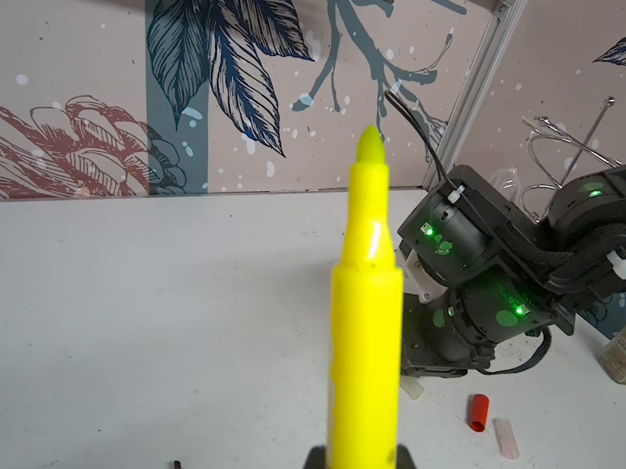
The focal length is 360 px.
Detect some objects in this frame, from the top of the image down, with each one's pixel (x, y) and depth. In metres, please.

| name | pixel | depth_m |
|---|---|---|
| red marker cap | [479, 406] | 0.396 |
| pink eraser | [504, 432] | 0.396 |

